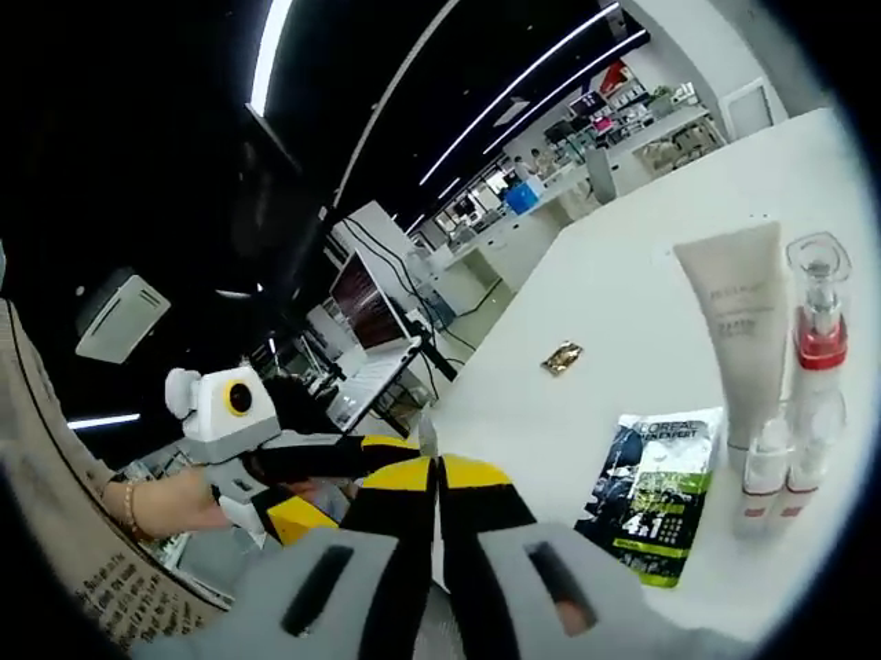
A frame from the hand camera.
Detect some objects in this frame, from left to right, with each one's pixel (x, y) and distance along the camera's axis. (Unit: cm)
1. computer monitor: [370, 315], 70.6 cm
2. computer monitor: [464, 206], 512.9 cm
3. blue box: [521, 198], 255.2 cm
4. computer monitor: [559, 131], 390.5 cm
5. gold foil packet: [567, 352], 42.9 cm

